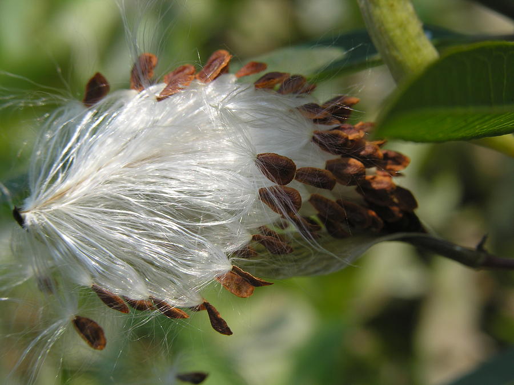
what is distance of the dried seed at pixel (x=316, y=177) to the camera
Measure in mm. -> The dried seed at pixel (x=316, y=177) sits 118 mm from the camera.
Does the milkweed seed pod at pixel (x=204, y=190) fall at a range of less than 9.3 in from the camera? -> yes
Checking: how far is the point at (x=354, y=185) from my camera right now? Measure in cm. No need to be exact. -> The camera is separated from the point at (x=354, y=185) by 12 cm.
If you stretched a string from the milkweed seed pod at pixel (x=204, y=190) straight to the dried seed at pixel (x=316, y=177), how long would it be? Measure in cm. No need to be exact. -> Taking depth into account, the milkweed seed pod at pixel (x=204, y=190) and the dried seed at pixel (x=316, y=177) are 2 cm apart.
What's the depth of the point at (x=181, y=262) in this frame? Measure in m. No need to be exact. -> The z-distance from the camera to the point at (x=181, y=262) is 0.12 m.
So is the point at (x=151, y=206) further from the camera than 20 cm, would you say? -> no
